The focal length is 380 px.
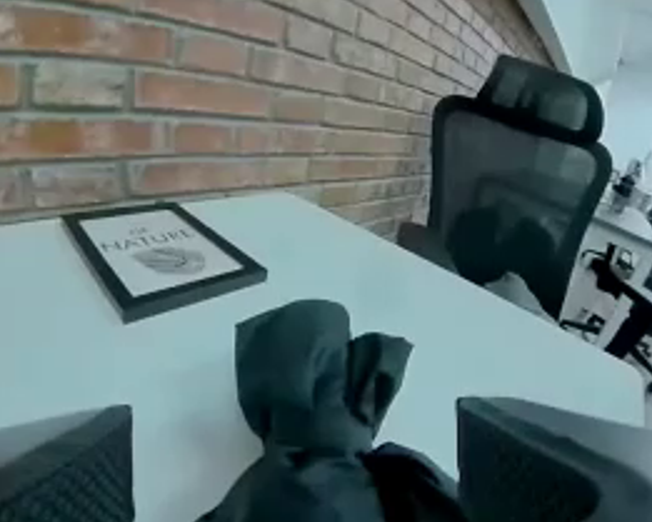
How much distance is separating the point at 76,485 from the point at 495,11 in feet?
4.737

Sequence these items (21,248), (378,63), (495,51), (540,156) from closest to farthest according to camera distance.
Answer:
(21,248), (378,63), (540,156), (495,51)

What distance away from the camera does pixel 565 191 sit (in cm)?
89.2

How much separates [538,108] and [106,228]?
0.997m

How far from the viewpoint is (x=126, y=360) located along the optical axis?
0.791 ft

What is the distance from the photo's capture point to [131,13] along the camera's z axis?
34.3 cm

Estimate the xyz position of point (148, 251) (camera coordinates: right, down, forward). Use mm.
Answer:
(-178, -8, 355)

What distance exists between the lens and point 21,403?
0.184 meters

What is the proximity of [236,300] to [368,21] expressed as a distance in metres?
0.606

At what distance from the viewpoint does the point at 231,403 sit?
0.771ft

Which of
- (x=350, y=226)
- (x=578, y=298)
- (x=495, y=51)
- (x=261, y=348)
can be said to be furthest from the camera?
(x=578, y=298)

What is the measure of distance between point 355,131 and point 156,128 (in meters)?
0.442

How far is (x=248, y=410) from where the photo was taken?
0.205 meters

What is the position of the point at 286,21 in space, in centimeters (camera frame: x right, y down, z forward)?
(-5.7, -36.7, 50.8)

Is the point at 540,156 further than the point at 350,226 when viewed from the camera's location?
Yes

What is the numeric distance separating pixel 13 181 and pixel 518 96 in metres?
1.046

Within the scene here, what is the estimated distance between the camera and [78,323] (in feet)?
0.841

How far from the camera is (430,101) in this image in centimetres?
95.1

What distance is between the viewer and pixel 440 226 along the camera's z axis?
94.5 centimetres

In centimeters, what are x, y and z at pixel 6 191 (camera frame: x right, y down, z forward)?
(-34.9, -7.1, 32.8)

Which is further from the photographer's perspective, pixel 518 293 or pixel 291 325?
pixel 518 293

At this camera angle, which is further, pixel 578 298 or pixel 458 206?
pixel 578 298

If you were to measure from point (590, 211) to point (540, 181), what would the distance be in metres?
0.166
